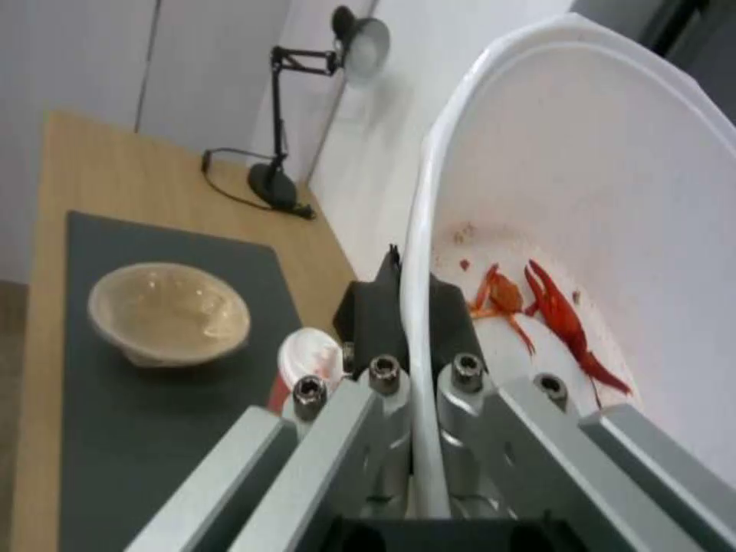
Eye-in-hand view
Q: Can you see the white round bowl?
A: yes
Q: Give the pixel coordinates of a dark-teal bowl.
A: This image doesn't seem to have a dark-teal bowl in it.
